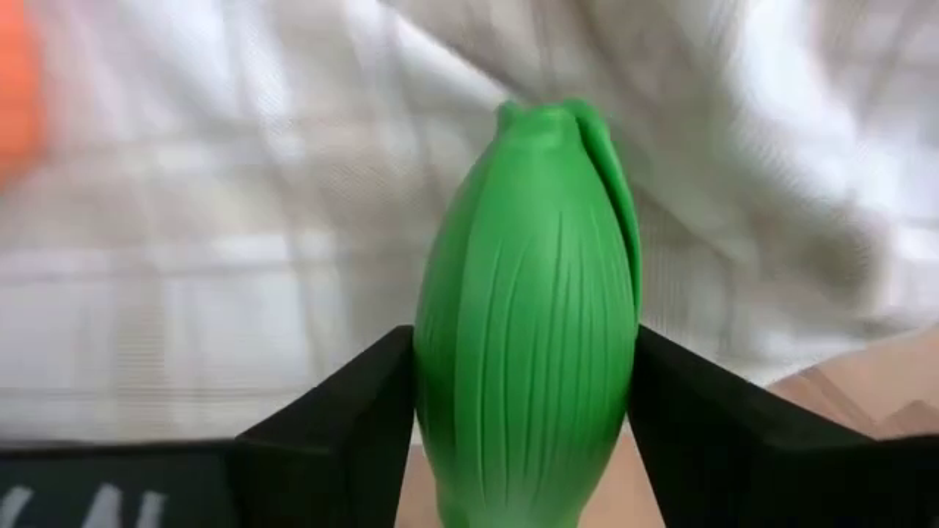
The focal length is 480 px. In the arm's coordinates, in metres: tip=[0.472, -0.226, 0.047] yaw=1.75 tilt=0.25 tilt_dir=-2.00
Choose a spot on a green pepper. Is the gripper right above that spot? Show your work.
Green pepper: at (528, 308)
Going straight down, the gripper lands at: (526, 347)
Offset right in the image ~ 0.003 m
Offset up in the image ~ 0.019 m
Image right, in the arm's axes = (cos(yaw), sin(yaw)) = (cos(1.75), sin(1.75)) = (-0.178, 0.984)
Image up, in the arm's axes = (-sin(yaw), cos(yaw)) = (-0.984, -0.178)
Move = offset right * image right + offset up * image up = 0.003 * (-0.178, 0.984) + 0.019 * (-0.984, -0.178) = (-0.019, 0.000) m
Target = tip + move = (0.472, -0.226) + (-0.019, 0.000) = (0.453, -0.226) m
Length of the move = sqrt((-0.019)**2 + 0.000**2) = 0.019 m
Lined up (within 0.02 m)? 0.019 < 0.02, so yes
